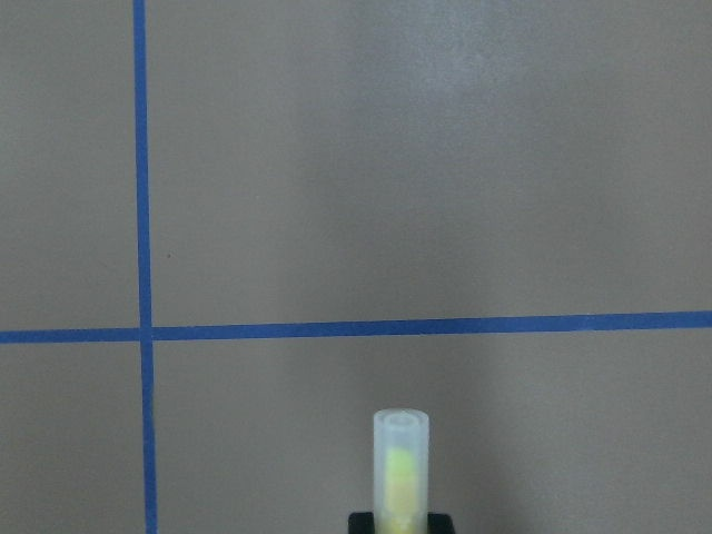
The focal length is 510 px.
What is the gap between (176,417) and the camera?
37.6cm

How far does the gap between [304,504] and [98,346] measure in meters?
0.194

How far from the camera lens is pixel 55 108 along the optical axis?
0.400 m

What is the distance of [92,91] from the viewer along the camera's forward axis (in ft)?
1.292

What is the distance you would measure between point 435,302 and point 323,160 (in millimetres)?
124

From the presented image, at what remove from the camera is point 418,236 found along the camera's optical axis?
34.4 centimetres

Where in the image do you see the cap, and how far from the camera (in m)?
(398, 467), 0.152 m

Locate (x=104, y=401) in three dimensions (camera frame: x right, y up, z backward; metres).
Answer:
(-0.191, -0.103, -0.388)

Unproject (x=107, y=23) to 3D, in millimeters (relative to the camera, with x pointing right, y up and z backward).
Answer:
(-191, 185, -392)

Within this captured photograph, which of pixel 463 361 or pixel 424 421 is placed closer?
pixel 424 421

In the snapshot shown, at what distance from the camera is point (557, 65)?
328mm

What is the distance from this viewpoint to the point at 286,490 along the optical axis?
14.15 inches

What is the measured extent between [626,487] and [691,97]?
0.799ft

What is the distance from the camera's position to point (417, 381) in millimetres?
343

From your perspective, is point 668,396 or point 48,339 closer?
point 668,396

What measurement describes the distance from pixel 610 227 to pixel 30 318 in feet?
1.401

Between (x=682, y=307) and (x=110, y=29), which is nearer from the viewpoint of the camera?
(x=682, y=307)

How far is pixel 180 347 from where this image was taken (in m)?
0.376
